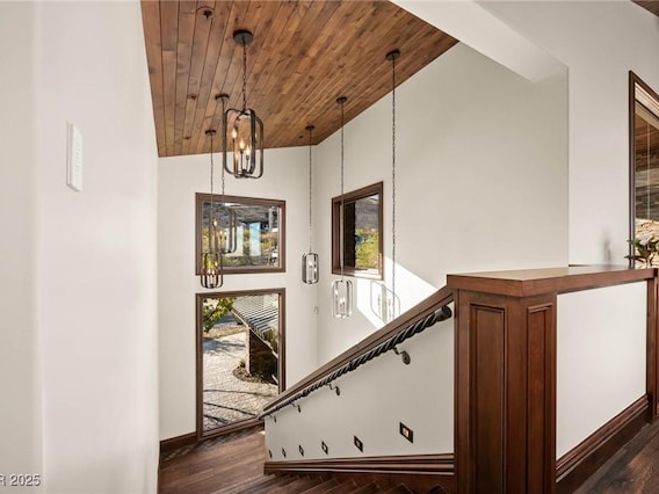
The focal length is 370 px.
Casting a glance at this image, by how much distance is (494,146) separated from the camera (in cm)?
291

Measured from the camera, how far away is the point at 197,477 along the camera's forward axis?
4.48 meters

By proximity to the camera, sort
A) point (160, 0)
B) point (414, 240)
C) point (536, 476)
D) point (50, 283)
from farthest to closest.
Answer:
point (414, 240) → point (160, 0) → point (536, 476) → point (50, 283)

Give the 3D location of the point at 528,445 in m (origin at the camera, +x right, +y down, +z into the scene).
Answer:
(0.66, 0.66, 1.19)

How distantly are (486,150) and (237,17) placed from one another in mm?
2098

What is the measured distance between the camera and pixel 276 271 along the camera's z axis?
19.5 ft

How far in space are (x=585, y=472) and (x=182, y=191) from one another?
203 inches

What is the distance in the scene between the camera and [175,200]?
5.18 m

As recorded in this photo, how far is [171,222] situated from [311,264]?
2.02 metres

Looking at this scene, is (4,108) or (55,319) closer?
(4,108)

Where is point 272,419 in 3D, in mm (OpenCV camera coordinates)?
(-699, 2116, 4545)

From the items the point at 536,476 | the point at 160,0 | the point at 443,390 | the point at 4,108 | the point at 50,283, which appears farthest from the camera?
the point at 160,0

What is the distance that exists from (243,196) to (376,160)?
2187mm

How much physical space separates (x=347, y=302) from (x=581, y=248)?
2759mm

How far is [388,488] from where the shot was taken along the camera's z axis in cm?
207

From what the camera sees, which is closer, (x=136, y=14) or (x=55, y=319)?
(x=55, y=319)

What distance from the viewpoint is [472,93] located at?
3124mm

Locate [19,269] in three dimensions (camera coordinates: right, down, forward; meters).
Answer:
(-0.46, 0.03, 0.57)

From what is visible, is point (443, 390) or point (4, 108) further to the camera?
point (443, 390)

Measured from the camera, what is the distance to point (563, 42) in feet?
7.10

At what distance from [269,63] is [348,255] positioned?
10.3ft

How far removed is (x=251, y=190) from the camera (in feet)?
18.7

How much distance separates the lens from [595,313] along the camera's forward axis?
4.93ft
